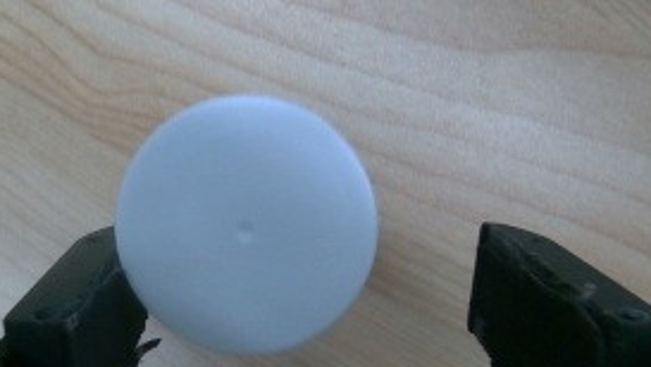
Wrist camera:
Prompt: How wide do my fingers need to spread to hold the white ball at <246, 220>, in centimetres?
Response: Best guess: 4 cm.

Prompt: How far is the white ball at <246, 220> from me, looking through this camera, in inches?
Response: Close to 3 in.

